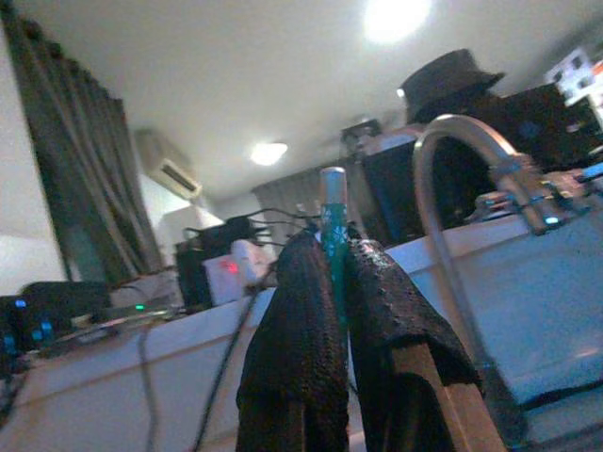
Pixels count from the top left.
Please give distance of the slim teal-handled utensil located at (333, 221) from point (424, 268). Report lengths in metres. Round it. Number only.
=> 0.37
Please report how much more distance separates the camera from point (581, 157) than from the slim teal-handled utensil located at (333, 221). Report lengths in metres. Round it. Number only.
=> 0.42
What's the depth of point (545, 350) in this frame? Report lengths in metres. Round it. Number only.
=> 0.45
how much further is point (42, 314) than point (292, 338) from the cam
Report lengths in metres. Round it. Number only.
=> 0.44
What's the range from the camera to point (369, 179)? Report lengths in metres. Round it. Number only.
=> 0.58
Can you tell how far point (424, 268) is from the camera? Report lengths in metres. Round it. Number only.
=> 0.44
